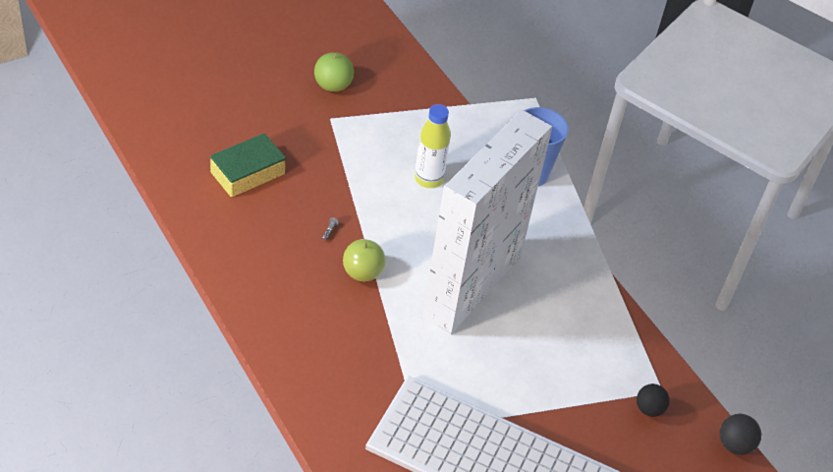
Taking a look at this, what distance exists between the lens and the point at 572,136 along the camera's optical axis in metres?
3.373

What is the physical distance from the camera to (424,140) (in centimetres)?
201.8

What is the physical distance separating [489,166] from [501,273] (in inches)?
10.83

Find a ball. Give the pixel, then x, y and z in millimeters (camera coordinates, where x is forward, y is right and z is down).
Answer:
(652, 399), at (1812, 328, 227)

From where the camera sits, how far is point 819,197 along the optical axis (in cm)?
331.5

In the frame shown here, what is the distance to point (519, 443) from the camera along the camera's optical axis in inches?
69.74

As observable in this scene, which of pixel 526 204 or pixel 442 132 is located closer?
pixel 526 204

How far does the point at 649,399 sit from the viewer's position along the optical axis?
71.39 inches

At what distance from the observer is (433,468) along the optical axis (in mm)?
1735

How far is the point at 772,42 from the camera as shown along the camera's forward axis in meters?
2.970

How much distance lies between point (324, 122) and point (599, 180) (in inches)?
41.32

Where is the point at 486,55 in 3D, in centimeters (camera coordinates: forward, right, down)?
(354.7, 19.1, -48.9)

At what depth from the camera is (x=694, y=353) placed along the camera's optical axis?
9.673ft

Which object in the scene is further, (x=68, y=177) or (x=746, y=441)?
(x=68, y=177)

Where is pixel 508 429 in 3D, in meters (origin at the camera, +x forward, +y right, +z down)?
(1.789, 0.126, 0.264)

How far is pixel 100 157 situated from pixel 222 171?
1.236m

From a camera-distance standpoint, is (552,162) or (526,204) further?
(552,162)

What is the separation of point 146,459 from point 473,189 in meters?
1.228
